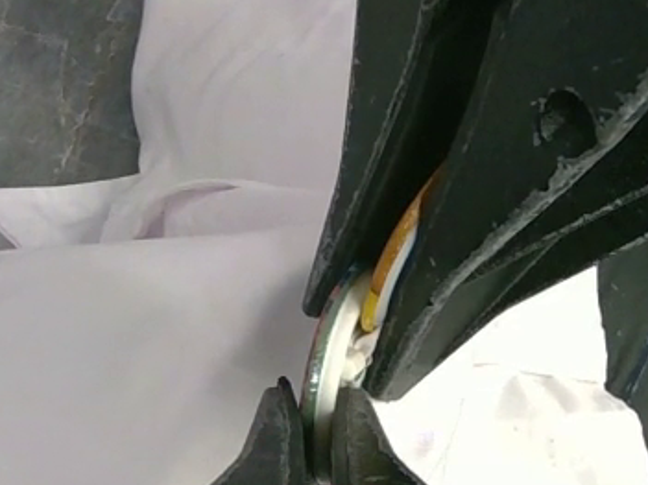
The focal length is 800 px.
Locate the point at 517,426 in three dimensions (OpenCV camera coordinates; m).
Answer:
(0.092, 0.088, 0.372)

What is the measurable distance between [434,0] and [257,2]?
243 millimetres

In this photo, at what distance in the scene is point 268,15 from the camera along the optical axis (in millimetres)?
327

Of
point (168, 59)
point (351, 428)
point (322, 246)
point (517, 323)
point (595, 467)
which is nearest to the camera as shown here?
point (351, 428)

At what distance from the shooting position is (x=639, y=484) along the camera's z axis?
0.36 m

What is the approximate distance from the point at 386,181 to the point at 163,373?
79 mm

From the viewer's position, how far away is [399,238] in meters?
0.13

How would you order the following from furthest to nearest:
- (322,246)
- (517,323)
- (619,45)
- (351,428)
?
(517,323) > (322,246) > (351,428) > (619,45)

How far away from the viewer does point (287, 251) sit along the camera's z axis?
17.4cm

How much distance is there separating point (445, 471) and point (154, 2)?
240 millimetres

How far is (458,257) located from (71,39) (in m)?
0.26

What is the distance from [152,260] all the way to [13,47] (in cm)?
17.6

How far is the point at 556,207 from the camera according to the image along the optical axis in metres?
0.13

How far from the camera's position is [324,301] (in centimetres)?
14.1

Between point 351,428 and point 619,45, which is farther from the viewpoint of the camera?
point 351,428

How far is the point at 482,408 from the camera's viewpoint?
0.37m

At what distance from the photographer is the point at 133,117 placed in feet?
1.10

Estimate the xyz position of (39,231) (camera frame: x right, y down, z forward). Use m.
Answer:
(-0.104, -0.004, 0.295)

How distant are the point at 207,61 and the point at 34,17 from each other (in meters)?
0.07

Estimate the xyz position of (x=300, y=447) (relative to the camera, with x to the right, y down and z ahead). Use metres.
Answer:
(-0.003, 0.028, 0.108)

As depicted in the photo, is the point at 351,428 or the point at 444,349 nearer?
the point at 351,428

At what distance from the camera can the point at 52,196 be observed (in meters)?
0.30
